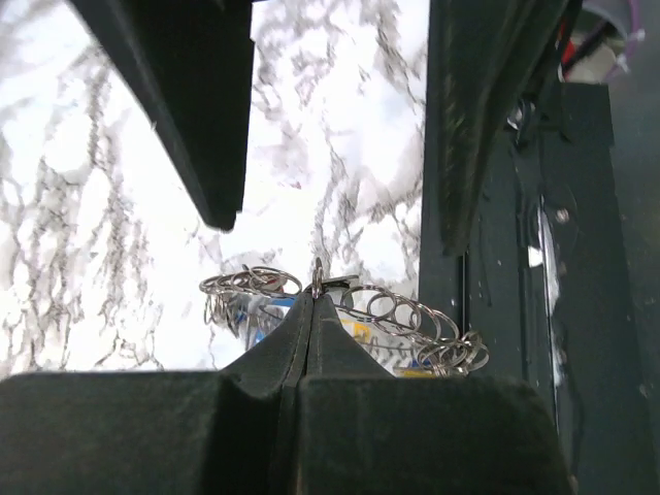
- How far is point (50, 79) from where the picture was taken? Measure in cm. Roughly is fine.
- 41 cm
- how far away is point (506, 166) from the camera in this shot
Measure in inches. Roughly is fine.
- 14 in
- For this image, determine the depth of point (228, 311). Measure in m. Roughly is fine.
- 0.32 m
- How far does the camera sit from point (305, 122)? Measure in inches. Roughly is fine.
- 15 in
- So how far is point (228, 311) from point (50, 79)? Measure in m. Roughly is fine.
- 0.32 m
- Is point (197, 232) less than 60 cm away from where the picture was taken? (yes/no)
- yes
